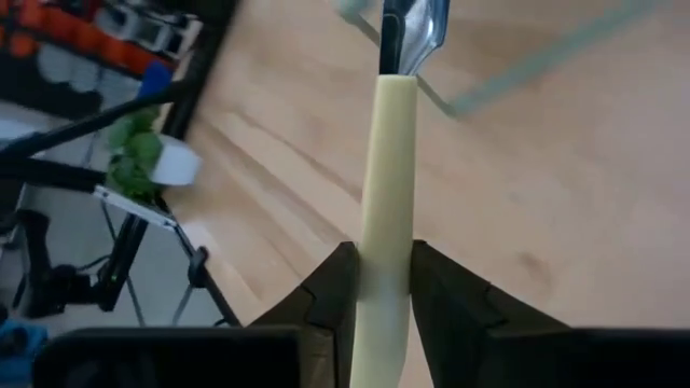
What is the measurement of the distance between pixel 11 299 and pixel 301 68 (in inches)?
25.86

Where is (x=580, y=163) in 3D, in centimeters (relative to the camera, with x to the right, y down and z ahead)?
(16.2, -2.3, 24.0)

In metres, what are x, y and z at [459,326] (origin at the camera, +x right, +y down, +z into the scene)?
(0.022, 0.025, 0.066)

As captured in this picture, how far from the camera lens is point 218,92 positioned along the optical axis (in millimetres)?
611

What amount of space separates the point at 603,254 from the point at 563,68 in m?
0.14

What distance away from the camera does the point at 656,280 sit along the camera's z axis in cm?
20.4

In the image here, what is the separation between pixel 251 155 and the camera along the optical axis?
50.6 cm

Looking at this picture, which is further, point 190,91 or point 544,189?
point 190,91

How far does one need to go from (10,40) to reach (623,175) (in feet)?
9.35

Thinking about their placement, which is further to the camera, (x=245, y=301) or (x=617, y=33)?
(x=245, y=301)

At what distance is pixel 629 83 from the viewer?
230 millimetres

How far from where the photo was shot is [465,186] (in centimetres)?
29.1

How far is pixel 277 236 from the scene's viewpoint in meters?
0.44

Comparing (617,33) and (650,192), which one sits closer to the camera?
(650,192)

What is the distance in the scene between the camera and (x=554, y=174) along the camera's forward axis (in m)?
0.25

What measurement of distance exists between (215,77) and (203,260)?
331 millimetres

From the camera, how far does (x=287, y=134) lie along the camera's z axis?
1.513 feet
